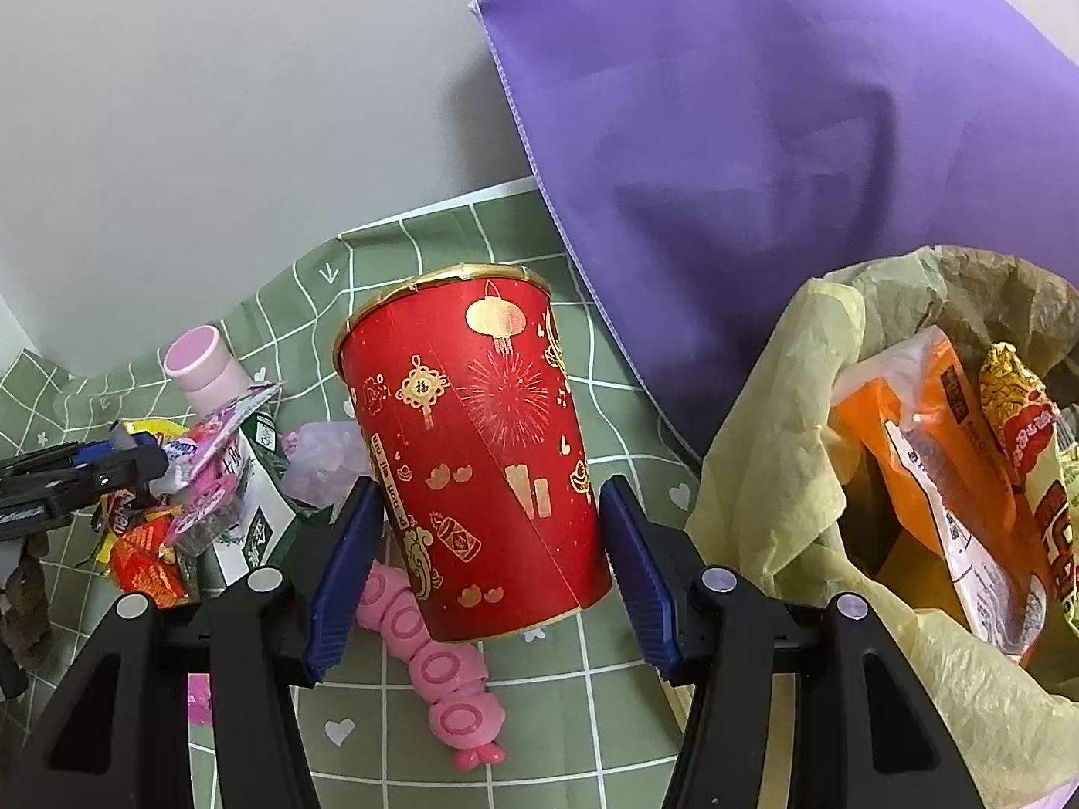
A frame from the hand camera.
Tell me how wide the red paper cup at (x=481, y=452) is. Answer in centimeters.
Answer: 4.7cm
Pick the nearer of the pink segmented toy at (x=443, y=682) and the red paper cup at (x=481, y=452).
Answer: the red paper cup
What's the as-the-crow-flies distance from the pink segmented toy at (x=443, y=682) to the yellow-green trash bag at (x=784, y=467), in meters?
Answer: 0.147m
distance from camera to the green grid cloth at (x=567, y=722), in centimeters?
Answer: 14.6cm
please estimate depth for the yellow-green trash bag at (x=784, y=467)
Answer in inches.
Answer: 4.3in
